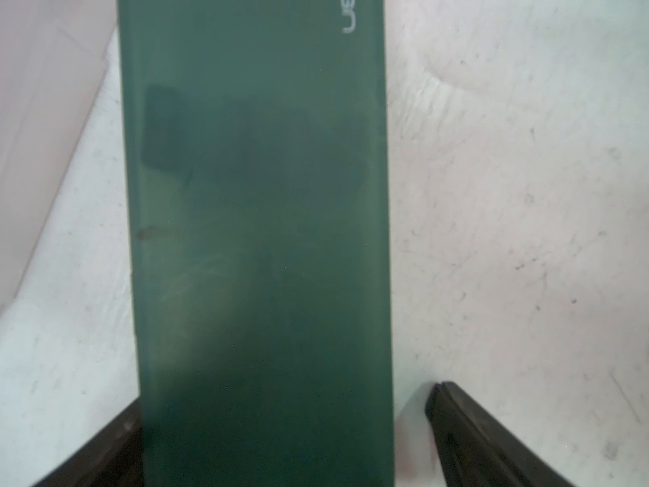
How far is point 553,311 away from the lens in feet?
0.332

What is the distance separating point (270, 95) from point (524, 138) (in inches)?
3.48

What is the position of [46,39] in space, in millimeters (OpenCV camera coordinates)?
(-92, -63, 86)

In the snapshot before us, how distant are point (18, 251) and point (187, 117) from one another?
7.5cm

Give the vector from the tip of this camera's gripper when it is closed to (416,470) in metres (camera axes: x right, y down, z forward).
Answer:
(0.036, 0.026, 0.005)

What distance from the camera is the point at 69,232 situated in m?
0.090

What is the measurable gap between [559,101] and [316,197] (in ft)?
0.298

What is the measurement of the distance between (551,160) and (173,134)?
0.127m

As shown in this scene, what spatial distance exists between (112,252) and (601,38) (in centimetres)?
18.3

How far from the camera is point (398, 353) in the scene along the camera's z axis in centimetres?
9.9

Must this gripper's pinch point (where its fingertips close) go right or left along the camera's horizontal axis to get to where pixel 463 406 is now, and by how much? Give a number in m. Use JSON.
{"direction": "right", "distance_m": 0.043}

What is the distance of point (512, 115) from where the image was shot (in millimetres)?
98

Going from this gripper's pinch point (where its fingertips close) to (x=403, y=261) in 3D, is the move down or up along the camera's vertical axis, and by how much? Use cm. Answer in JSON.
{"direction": "up", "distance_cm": 4.5}

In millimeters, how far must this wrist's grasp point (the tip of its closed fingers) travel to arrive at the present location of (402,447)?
37

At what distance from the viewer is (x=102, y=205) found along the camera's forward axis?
0.298ft

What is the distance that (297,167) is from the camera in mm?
87

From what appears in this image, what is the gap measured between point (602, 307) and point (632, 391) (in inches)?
1.22

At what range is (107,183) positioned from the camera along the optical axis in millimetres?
91

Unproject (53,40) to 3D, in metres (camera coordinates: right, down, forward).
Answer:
(-0.090, -0.062, 0.086)

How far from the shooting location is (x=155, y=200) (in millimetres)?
80

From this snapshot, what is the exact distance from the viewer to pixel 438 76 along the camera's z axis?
96 millimetres

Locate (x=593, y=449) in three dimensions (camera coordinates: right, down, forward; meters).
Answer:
(0.098, 0.070, 0.104)
